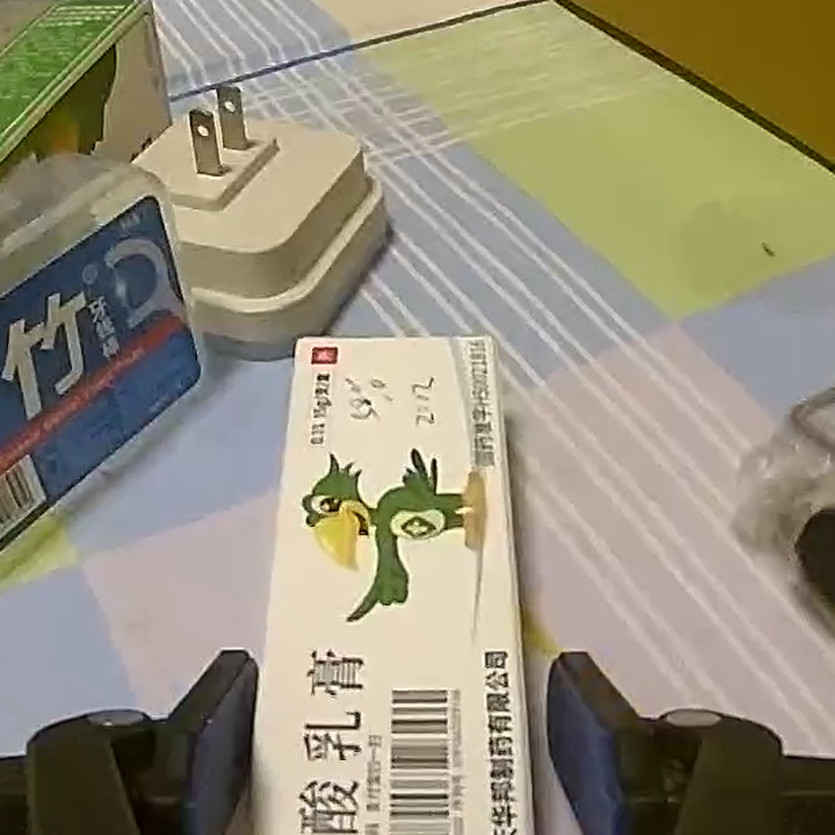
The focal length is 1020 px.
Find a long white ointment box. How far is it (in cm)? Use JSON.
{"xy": [406, 554], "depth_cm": 15.6}
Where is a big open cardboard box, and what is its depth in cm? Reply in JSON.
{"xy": [827, 11], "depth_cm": 25.7}
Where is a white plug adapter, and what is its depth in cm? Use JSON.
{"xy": [270, 242], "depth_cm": 21.6}
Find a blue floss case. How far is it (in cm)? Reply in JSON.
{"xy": [26, 418], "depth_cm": 17.7}
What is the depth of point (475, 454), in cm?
17.0
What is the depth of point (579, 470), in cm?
20.7
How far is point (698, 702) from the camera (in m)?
0.170
